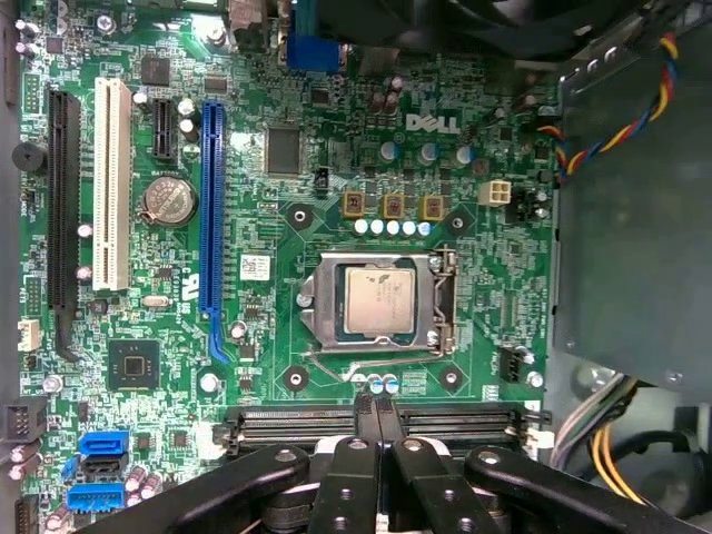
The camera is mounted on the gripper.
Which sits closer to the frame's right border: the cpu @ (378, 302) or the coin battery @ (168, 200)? the cpu
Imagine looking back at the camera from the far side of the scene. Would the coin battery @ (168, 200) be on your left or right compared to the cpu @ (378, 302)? right
